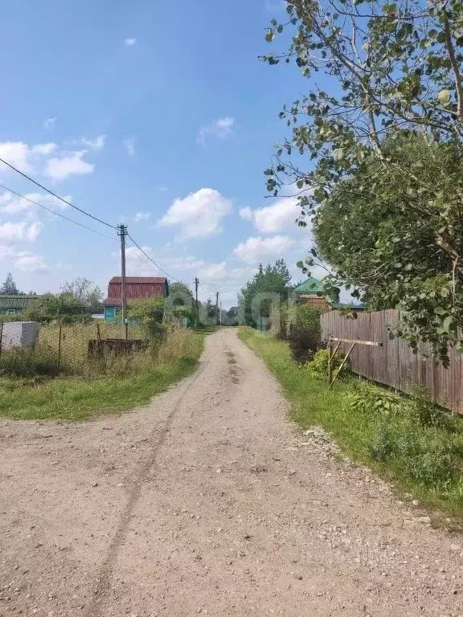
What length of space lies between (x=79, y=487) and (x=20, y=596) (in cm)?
196

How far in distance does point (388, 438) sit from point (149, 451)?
3033 mm

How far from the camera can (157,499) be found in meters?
4.54

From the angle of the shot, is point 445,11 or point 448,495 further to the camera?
point 448,495

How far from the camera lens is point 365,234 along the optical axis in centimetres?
471

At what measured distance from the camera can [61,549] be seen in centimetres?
351

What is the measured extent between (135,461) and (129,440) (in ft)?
3.53

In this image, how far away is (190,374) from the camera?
49.6 feet

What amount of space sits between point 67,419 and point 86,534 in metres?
4.71

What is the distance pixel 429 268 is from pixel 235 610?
317 centimetres

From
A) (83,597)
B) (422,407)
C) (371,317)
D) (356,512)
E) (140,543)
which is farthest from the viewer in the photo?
(371,317)

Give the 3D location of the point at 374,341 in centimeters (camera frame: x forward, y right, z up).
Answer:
(1140, 343, -78)

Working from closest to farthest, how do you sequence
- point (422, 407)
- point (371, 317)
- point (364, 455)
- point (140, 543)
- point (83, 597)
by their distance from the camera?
point (83, 597), point (140, 543), point (364, 455), point (422, 407), point (371, 317)

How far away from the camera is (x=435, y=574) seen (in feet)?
10.5

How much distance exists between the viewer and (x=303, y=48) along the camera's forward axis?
4469 millimetres

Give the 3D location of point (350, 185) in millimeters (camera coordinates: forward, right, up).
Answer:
(4633, 1167, 1206)

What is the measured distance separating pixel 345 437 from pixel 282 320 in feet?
77.7

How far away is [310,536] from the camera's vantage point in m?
3.80

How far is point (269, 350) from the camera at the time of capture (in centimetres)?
2298

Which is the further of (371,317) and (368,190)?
(371,317)

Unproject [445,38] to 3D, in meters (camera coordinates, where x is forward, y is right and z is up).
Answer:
(3.44, 1.55, 1.95)

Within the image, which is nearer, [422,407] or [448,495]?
[448,495]

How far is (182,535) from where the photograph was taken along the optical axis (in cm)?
378
